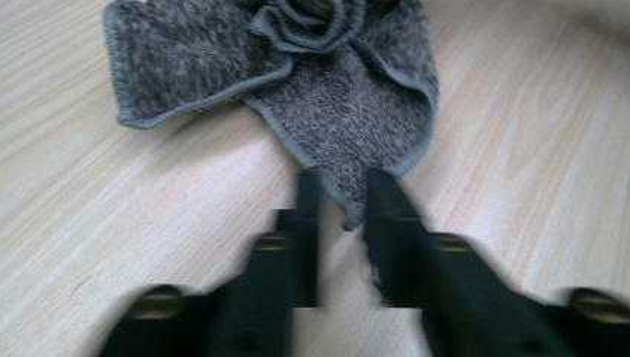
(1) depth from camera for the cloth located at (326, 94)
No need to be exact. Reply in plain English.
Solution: About 16 cm from the camera.
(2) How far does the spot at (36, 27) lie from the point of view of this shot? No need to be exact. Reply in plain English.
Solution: I'd say 18 cm.
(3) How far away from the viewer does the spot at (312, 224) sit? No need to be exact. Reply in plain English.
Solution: Roughly 8 cm.
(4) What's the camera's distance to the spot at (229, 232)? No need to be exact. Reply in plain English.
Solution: Somewhere near 13 cm.
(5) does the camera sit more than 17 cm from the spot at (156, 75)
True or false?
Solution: False.
